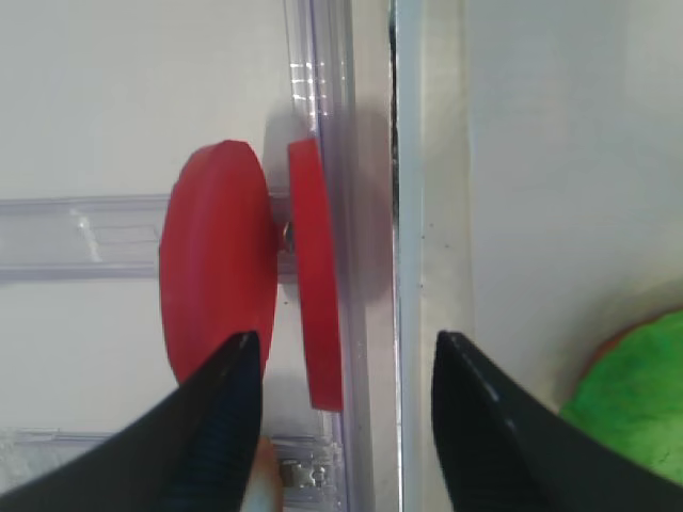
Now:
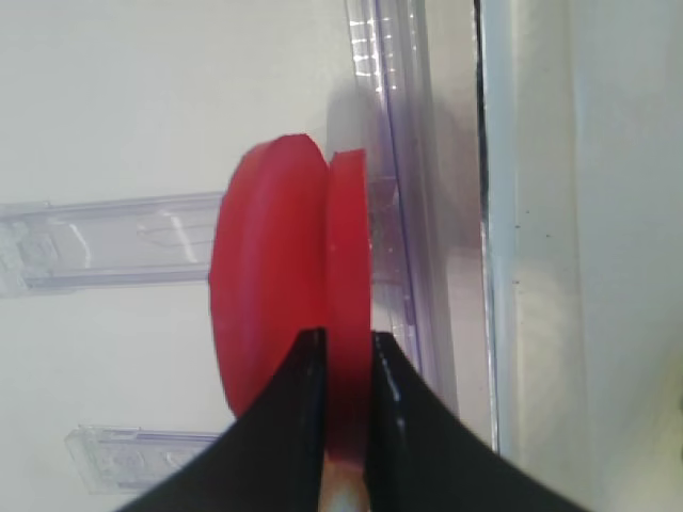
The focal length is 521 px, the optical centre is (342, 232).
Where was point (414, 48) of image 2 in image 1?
[343, 78]
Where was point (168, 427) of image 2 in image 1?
[88, 427]
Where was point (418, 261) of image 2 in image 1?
[339, 264]
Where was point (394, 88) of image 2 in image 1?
[325, 114]
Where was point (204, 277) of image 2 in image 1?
[139, 275]
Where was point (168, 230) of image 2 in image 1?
[107, 229]
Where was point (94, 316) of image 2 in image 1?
[22, 312]
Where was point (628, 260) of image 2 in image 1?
[509, 268]
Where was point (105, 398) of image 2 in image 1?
[25, 398]
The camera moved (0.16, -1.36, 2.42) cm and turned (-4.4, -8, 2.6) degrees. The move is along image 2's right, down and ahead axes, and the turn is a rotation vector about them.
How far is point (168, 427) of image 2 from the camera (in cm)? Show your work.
In image 1: (88, 427)
Lens distortion: small
Without the rotation = (88, 427) rotated by (4.4, 8, -2.6) degrees = (185, 382)
Shift in y = 382 - 427 = -45 px
Pixels from centre = 382 - 232 = 150 px
Depth = (focal length · move down - pixels from centre · move ahead) / shift = (521 · (-1.36) - 150 · 2.42) / (-45) = (-708.56 - 363) / (-45) = -1071.56 / (-45) = 23.8 cm
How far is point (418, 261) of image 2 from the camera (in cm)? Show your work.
In image 1: (339, 264)
Lens distortion: small
Without the rotation = (339, 264) rotated by (4.4, 8, -2.6) degrees = (413, 222)
Shift in y = 222 - 261 = -39 px
Pixels from centre = 222 - 232 = -10 px
Depth = (focal length · move down - pixels from centre · move ahead) / shift = (521 · (-1.36) - (-10) · 2.42) / (-39) = (-708.56 - (-24.2)) / (-39) = -684.36 / (-39) = 17.5 cm
